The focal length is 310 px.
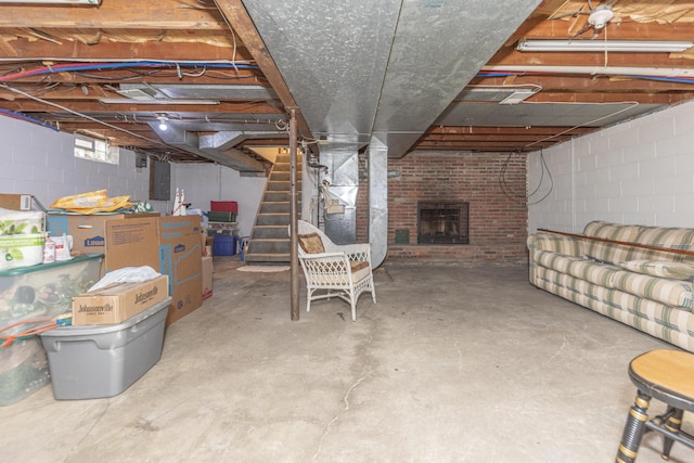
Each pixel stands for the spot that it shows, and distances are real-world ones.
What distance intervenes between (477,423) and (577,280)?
2.59 metres

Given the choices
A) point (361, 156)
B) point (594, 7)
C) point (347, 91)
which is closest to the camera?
point (594, 7)

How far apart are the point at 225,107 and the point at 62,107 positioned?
1.74 m

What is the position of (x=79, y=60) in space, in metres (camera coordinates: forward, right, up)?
(2.34, -2.03, 1.30)

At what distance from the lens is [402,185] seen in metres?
6.34

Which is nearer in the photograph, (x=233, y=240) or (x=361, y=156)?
(x=361, y=156)

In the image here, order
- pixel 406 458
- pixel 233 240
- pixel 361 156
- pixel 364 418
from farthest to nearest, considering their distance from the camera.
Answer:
1. pixel 233 240
2. pixel 361 156
3. pixel 364 418
4. pixel 406 458

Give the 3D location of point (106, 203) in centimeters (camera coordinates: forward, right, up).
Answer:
(231, -180, 21)

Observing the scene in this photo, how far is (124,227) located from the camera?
7.63 ft

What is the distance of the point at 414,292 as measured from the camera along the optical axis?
13.0 feet

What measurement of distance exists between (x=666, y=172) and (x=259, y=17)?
4.40m

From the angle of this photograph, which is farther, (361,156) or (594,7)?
(361,156)

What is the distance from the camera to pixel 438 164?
20.7ft

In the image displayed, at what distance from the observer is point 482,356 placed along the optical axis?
218cm

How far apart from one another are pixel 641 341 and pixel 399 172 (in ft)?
14.3

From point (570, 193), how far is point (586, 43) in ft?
11.6

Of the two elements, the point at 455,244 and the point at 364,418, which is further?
the point at 455,244

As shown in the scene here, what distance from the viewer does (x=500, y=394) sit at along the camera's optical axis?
172cm

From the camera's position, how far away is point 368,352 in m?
2.25

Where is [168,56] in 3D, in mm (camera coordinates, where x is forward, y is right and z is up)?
(2332, -1347, 1318)

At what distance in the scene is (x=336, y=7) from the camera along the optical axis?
1487 millimetres

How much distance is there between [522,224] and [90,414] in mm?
6878

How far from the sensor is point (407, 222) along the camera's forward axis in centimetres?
634
